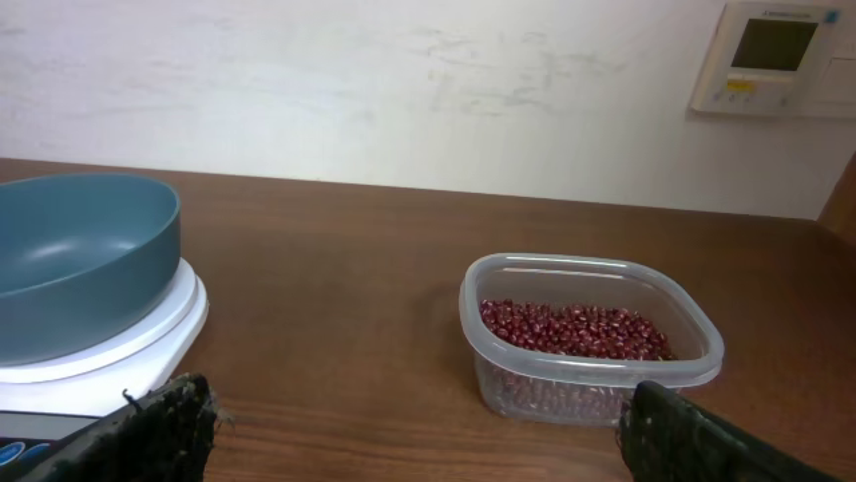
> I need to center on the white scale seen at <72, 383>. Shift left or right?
left
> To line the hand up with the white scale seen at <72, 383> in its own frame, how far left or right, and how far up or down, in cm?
left: 21.9 cm / down: 12.1 cm
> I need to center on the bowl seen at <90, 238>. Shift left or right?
left
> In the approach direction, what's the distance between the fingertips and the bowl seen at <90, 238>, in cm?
24.6 cm
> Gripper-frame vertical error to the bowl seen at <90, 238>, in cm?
down: 7.4 cm
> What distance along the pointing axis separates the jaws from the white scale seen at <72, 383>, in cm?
13.2 cm
